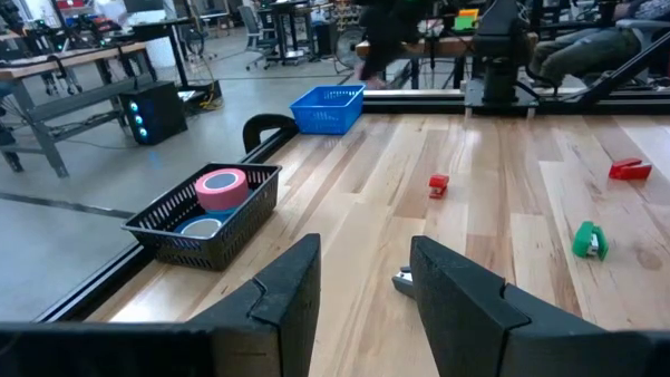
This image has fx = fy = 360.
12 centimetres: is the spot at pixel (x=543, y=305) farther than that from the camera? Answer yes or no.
No.
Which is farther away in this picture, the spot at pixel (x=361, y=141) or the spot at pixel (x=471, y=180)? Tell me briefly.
The spot at pixel (x=361, y=141).
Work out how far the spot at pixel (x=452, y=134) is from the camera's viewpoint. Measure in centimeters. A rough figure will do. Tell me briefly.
Maybe 62 centimetres.
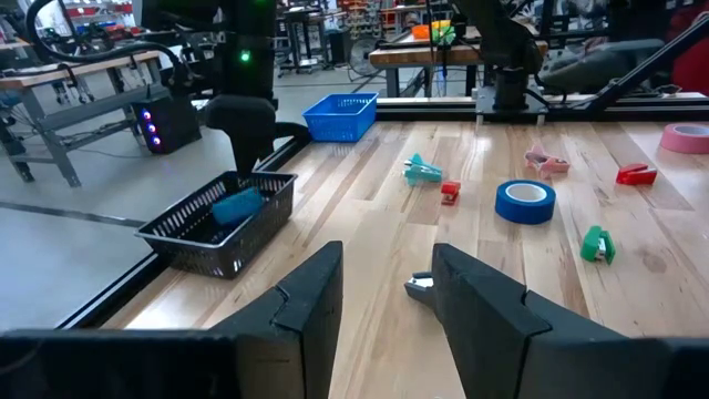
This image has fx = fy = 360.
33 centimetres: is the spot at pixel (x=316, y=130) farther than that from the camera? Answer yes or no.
Yes.
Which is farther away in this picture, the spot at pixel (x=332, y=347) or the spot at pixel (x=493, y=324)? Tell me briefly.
The spot at pixel (x=332, y=347).
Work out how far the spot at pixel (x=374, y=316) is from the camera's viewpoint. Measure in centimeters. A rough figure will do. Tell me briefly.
Maybe 30 centimetres.
